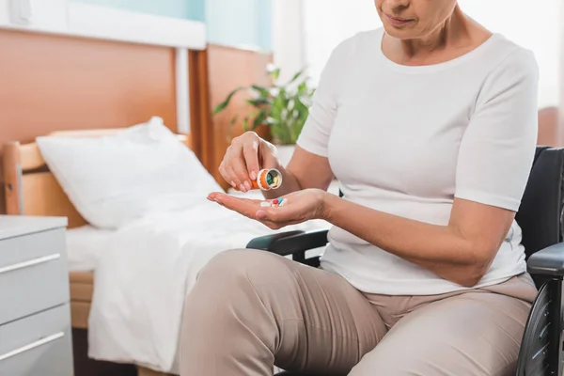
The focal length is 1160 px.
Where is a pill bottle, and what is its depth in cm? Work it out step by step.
Pixel: (267, 180)
Opposite edges: (235, 188), (281, 175)
Span in pixels = √((281 - 235)² + (188 - 175)²) = 48 px
True span ≈ 8.0 cm
Distance = focal length · true span / span in pixels = 1160 · 8.0 / 48 = 193.3 cm
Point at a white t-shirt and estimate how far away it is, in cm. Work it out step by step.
Pixel: (423, 148)
Opposite edges: (352, 282), (494, 34)
Span in pixels = √((494 - 352)² + (282 - 34)²) = 286 px
True span ≈ 48.1 cm
Distance = focal length · true span / span in pixels = 1160 · 48.1 / 286 = 195.1 cm
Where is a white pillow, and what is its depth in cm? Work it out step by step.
Pixel: (127, 173)
Opposite edges: (48, 165), (213, 179)
Span in pixels = √((213 - 48)² + (179 - 165)²) = 166 px
True span ≈ 43.4 cm
Distance = focal length · true span / span in pixels = 1160 · 43.4 / 166 = 303.3 cm
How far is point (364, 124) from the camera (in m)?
2.023
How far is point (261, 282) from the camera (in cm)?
179.5
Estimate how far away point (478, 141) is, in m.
1.879
